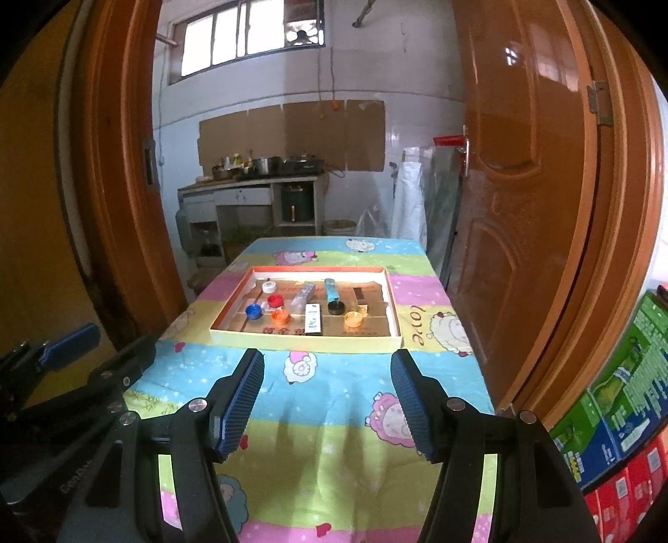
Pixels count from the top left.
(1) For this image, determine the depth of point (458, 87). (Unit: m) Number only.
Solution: 1.56
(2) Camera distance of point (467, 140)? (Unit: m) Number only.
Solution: 0.90
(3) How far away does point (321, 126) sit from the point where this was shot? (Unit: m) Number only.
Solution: 1.93
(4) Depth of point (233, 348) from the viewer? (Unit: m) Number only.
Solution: 0.38
